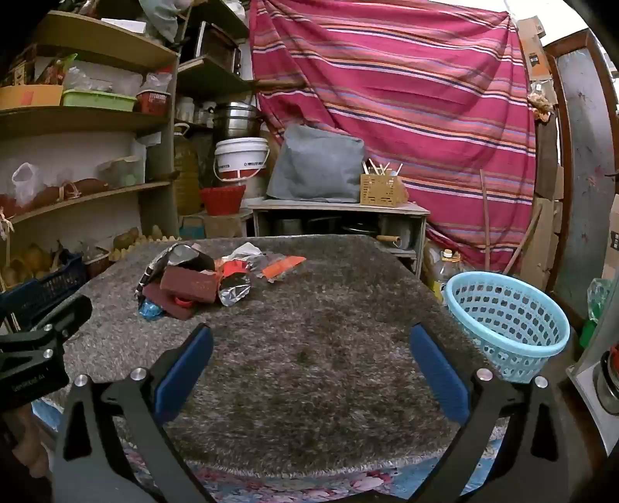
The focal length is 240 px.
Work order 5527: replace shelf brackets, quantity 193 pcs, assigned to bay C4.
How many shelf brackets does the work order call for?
The work order calls for 193 pcs.

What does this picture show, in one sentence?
It shows a gripper in front of a rug-covered surface with a pile of wrappers and blocks, in a cluttered storage room with a striped pink cloth hanging at the back.

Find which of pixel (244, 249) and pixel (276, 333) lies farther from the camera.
Pixel (244, 249)

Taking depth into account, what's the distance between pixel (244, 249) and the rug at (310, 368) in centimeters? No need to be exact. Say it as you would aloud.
Thirty-four centimetres

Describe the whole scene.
A cluttered room is seen from behind a gripper with blue pads, facing a surface covered by a shaggy grey-brown rug with a small pile of wrappers and reddish-brown blocks on it. Shelves full of containers and food stand on the left, and a pink striped cloth hangs across the back above a low table. A light blue plastic basket and a door are on the right.

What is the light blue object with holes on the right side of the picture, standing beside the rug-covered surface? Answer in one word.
Basket

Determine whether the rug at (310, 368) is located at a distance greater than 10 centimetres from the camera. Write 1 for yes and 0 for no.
1

